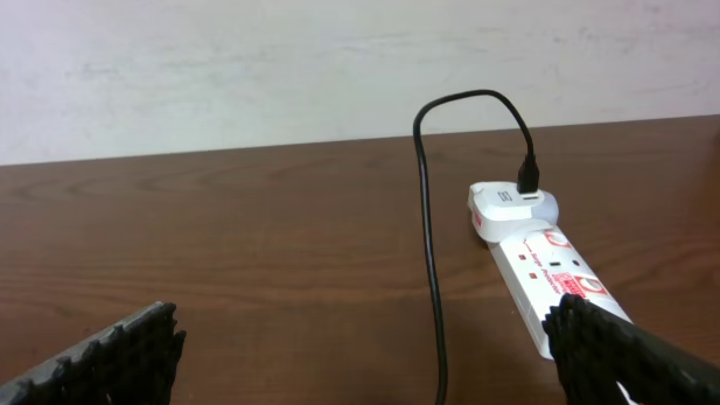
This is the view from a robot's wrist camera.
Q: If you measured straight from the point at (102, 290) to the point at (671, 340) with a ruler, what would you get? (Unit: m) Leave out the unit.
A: 0.48
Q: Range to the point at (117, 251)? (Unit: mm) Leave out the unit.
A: 415
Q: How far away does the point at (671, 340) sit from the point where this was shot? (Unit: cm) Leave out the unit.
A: 27
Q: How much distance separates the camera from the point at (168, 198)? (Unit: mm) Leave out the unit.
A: 506
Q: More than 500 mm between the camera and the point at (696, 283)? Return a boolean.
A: false
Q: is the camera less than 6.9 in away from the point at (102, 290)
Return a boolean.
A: false
